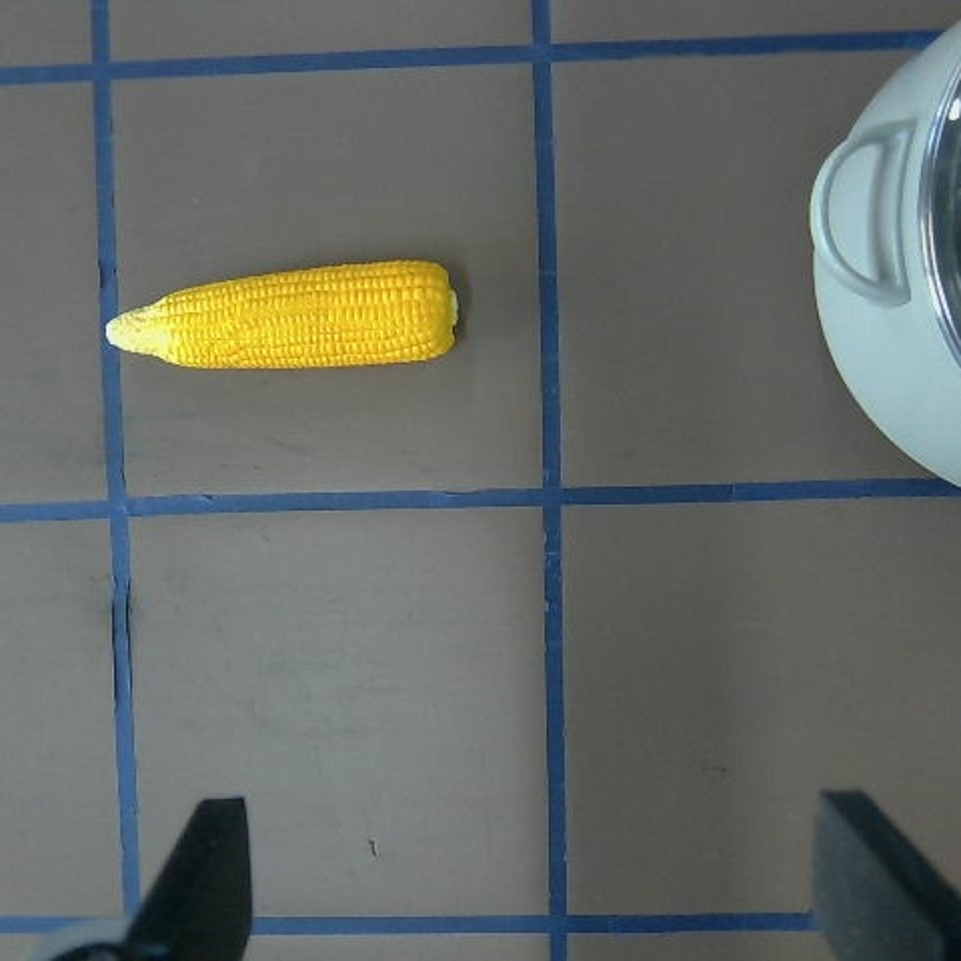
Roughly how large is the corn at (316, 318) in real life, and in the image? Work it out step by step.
Real span ≈ 18.3 cm
Endpoints: (109, 336), (456, 306)
Apparent span = √((456 − 109)² + (336 − 306)²) = 348 px
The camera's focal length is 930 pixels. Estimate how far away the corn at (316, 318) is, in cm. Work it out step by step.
Distance = focal length × real span / apparent span = 930 × 18.3 / 348 = 48.9 cm
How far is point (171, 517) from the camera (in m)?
0.51
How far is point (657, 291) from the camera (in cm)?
49.8
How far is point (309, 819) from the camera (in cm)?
51.6
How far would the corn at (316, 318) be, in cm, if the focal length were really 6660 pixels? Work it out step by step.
Distance = focal length × real span / apparent span = 6660 × 18.3 / 348 = 350.2 cm
